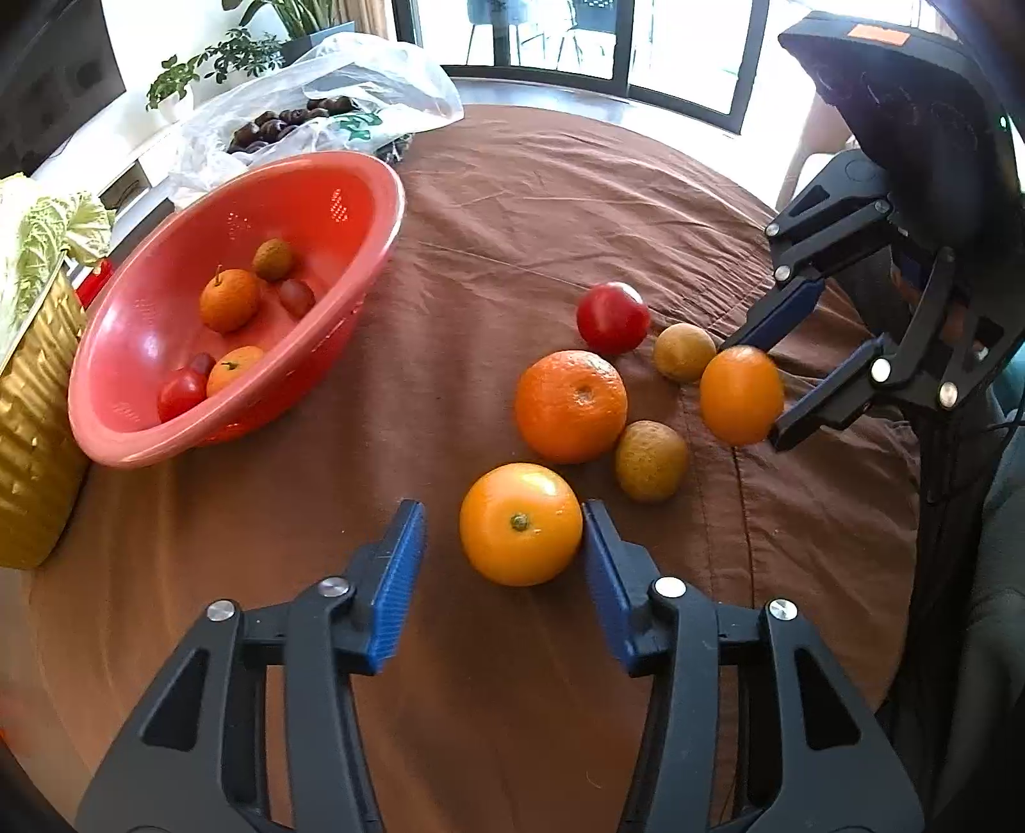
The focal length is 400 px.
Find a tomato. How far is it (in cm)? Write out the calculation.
Location: (612, 316)
Endpoints: (592, 287), (631, 351)
Span in the image = √((631 − 592)² + (351 − 287)²) = 75 px
Actual span ≈ 3.1 cm
Distance from the camera = focal length × actual span ÷ span in the image = 400 × 3.1 ÷ 75 = 16.5 cm
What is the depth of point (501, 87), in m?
1.666
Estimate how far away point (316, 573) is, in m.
0.124
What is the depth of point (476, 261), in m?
0.199
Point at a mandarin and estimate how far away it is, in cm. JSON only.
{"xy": [571, 405], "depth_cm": 12.2}
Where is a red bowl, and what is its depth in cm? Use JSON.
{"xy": [359, 212], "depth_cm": 17.2}
